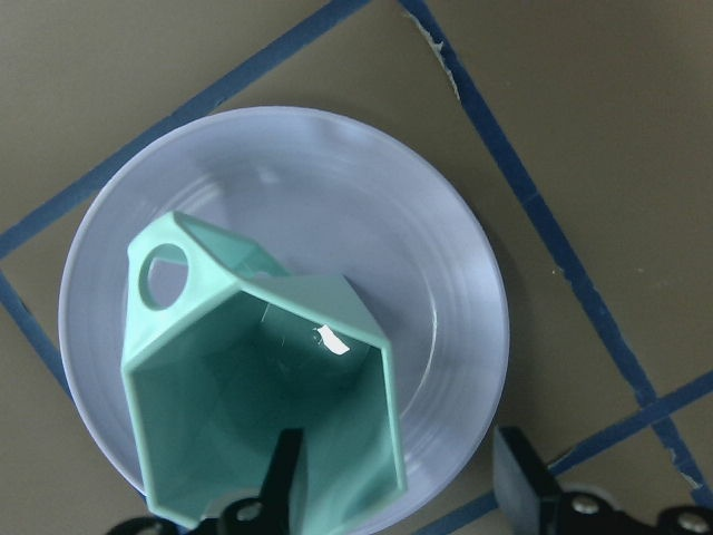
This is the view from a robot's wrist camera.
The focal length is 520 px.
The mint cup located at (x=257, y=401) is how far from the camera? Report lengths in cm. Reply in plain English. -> About 23 cm.
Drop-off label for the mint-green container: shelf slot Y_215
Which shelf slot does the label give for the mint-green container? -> The label gives shelf slot Y_215.
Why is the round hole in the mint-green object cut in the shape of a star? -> It isn't a star; the hole is rounded.
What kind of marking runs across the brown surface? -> Strips of blue tape cross it in straight lines.
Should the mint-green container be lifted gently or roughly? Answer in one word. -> Gently
